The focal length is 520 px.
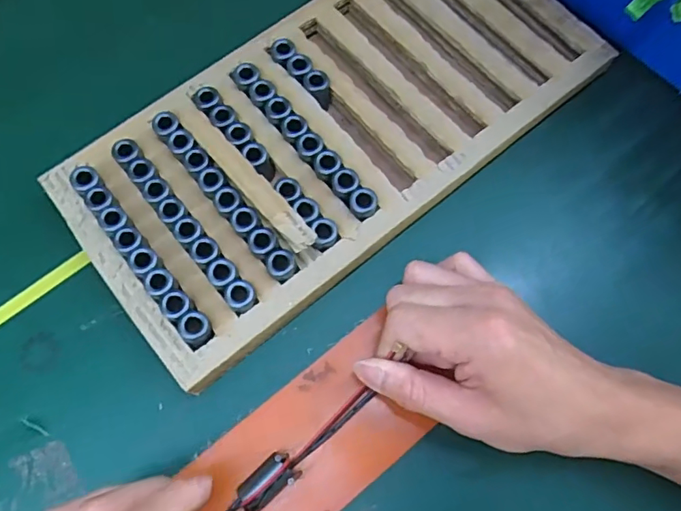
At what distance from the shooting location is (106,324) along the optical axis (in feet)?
1.093

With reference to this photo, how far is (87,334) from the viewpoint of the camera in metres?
0.331

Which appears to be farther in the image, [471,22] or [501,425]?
[471,22]

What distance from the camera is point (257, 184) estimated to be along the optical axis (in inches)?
12.33

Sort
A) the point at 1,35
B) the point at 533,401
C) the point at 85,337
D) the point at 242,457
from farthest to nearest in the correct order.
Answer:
1. the point at 1,35
2. the point at 85,337
3. the point at 242,457
4. the point at 533,401

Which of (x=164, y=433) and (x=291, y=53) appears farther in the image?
(x=291, y=53)

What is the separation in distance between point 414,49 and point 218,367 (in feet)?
0.827

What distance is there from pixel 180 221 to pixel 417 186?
5.82 inches

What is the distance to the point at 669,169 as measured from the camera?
35.9 cm

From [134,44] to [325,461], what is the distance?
1.361 ft

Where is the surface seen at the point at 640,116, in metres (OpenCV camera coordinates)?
(0.210, -0.098, 0.367)

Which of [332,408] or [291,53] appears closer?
[332,408]

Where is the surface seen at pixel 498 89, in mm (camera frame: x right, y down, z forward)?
(110, -115, 364)

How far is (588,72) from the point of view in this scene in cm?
36.0

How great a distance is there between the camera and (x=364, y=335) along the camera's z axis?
1.037ft

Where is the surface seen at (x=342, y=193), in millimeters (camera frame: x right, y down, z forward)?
(1, -39, 327)

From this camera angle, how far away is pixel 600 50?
36.5 cm

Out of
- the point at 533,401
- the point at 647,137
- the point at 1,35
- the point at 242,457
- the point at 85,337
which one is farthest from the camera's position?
the point at 1,35

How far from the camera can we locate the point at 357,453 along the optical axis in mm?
296

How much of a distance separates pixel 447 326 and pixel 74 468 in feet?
0.759

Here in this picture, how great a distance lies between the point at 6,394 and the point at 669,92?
482 mm

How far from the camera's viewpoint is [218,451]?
0.293m

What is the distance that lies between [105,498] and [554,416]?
21.1 cm
